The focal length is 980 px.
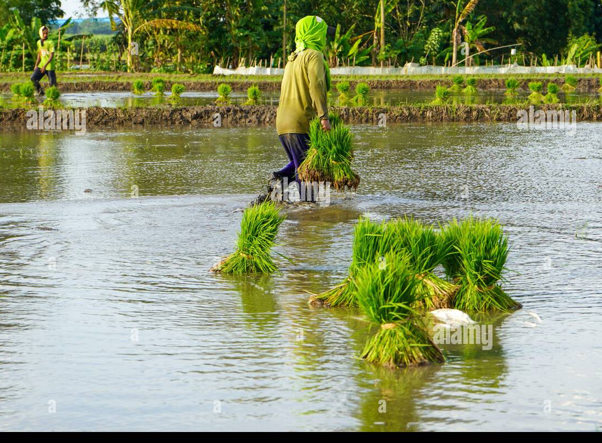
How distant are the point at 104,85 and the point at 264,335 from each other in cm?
2495

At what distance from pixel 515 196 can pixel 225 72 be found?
24659mm

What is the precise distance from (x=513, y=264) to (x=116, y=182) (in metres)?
5.80

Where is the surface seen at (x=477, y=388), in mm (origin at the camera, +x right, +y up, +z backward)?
(764, -722, -4261)

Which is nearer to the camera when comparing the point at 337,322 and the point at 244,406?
the point at 244,406

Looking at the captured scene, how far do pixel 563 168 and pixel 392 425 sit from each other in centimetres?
916

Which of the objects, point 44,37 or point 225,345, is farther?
point 44,37

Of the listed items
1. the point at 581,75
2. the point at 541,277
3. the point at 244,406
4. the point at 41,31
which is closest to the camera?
the point at 244,406

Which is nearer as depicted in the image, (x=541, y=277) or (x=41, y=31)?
(x=541, y=277)

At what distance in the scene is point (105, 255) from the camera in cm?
720

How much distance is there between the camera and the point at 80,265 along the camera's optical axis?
6856mm

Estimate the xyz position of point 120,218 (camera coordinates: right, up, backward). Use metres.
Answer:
(-1.62, 0.03, -8.83)

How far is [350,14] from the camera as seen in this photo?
1447 inches

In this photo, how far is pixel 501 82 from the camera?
30.1 m

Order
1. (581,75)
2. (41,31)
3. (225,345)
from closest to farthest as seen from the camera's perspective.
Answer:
(225,345), (41,31), (581,75)

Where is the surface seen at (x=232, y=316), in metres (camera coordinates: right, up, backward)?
(-0.38, -0.53, -5.53)

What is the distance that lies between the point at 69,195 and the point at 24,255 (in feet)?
10.4

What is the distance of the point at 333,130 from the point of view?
365 inches

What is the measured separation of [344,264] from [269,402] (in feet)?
9.18

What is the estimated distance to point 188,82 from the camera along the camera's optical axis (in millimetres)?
29141

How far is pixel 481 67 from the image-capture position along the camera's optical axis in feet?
114

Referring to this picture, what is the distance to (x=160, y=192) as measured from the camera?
10.5 m

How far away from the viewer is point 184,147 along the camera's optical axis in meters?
15.2
